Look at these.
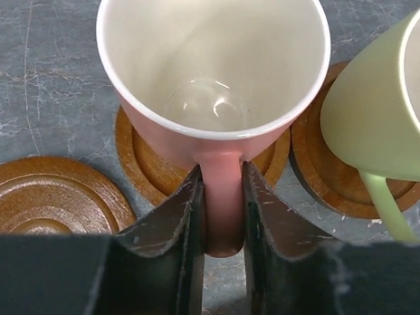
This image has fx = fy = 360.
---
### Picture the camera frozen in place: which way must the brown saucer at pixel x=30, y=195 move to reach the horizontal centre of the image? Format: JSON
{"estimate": "right"}

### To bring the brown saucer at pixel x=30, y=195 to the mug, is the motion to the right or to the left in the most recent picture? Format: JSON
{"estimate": "right"}

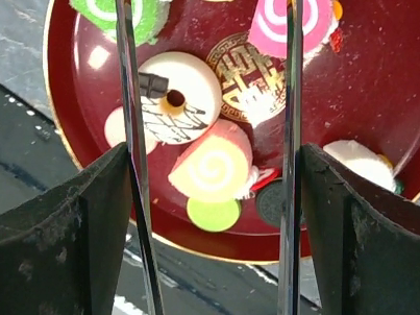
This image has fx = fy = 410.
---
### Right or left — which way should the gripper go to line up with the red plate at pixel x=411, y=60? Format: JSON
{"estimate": "right"}

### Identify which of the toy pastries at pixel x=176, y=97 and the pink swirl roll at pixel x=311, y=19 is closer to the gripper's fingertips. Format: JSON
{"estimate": "pink swirl roll"}

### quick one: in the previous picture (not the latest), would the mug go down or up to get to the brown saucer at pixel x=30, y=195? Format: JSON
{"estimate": "down"}

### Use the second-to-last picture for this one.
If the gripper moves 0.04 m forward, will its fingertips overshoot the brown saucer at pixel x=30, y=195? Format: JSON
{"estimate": true}

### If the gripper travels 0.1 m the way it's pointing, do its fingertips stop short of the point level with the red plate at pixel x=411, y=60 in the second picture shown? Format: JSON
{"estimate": true}

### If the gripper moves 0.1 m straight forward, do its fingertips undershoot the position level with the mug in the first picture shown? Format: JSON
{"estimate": false}

